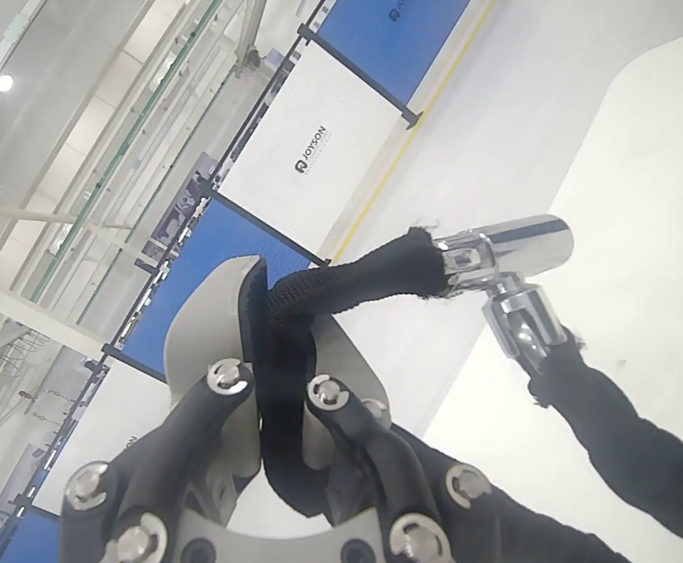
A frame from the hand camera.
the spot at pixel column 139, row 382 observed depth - 8.9 feet
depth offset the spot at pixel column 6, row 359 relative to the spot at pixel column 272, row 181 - 4.5 feet
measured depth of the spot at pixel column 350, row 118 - 9.9 feet
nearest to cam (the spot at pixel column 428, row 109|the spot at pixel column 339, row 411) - the spot at pixel column 339, row 411
